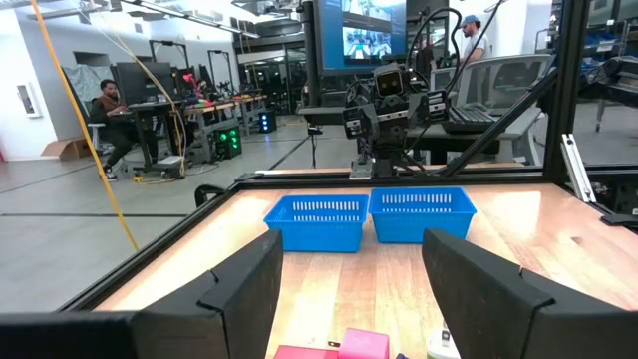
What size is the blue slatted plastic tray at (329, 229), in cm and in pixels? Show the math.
True size ≈ 13.9 cm
Edge pixels: (267, 223), (362, 223)
Size in the image = 362 − 267 = 95 px
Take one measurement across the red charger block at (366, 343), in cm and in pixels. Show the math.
True size ≈ 4.2 cm
Edge pixels: (341, 343), (388, 343)
Size in the image = 388 − 341 = 47 px
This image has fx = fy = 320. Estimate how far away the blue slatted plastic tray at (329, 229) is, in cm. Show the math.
Distance = focal length × true size / size in the image = 320 × 13.9 / 95 = 46.8 cm
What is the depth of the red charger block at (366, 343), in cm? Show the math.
Distance = focal length × true size / size in the image = 320 × 4.2 / 47 = 28.6 cm
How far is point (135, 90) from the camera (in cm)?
391.2
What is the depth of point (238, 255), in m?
0.083
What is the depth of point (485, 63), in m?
1.502
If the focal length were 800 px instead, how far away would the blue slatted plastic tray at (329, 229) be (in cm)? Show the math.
Distance = focal length × true size / size in the image = 800 × 13.9 / 95 = 117.1 cm
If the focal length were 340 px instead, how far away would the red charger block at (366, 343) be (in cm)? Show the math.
Distance = focal length × true size / size in the image = 340 × 4.2 / 47 = 30.4 cm
